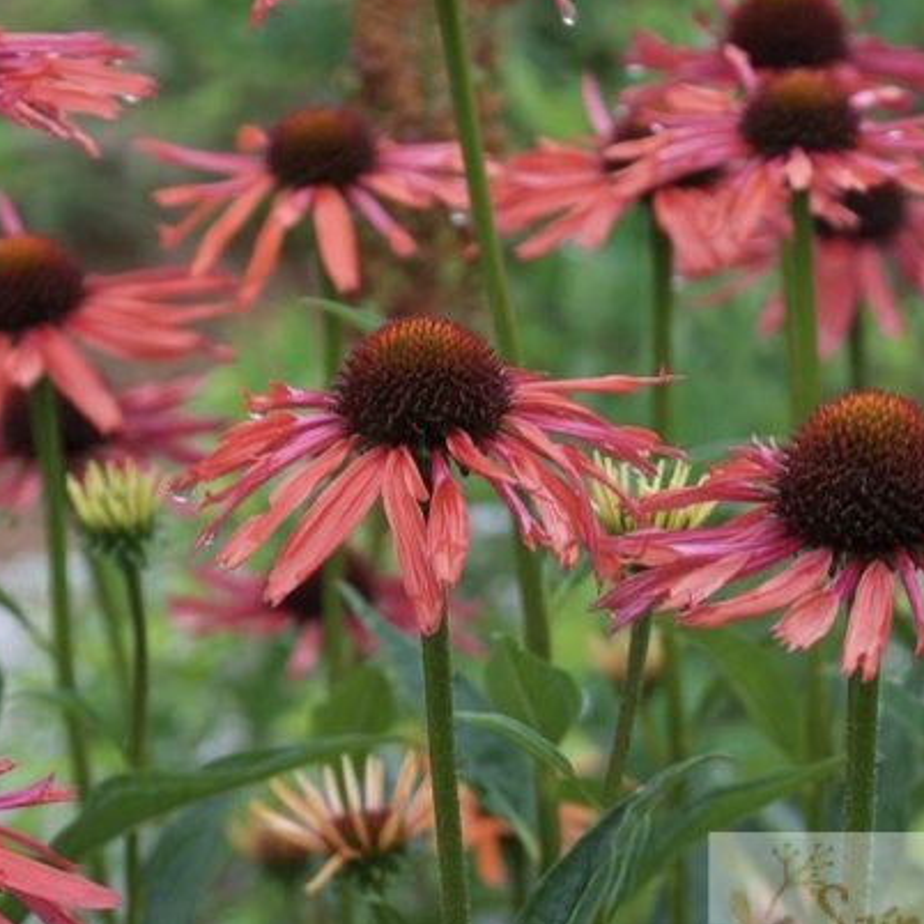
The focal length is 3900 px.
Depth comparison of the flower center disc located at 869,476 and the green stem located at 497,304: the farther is the green stem.
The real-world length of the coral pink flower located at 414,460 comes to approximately 88 mm.
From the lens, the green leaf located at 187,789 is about 768 mm away.
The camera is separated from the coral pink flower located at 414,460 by 727 mm.
